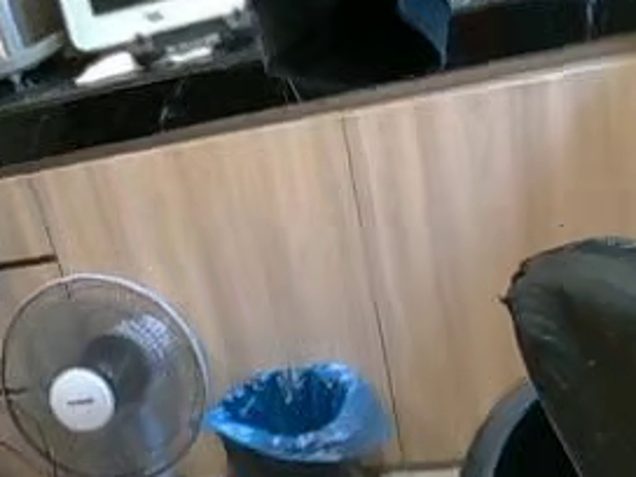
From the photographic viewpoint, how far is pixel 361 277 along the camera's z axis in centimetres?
141.0

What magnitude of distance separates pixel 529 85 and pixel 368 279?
34.6 centimetres

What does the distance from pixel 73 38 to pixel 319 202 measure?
0.468 meters

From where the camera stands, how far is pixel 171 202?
1386 mm

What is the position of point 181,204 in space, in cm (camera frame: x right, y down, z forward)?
(-20.3, -5.2, 138.6)

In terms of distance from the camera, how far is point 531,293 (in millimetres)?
105

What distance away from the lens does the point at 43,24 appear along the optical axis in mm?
1471

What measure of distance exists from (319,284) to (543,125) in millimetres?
380

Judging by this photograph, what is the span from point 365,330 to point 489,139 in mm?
335

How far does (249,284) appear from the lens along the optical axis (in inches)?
56.12

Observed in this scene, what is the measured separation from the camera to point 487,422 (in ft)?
1.059

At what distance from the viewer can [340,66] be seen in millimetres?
486

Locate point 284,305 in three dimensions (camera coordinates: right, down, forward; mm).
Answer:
(-54, 99, 1436)

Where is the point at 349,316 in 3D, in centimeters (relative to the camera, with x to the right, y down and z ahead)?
(4.3, 11.6, 143.3)

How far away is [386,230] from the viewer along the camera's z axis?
4.526 feet

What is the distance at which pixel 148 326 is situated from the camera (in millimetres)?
1375

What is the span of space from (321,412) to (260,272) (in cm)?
23.6
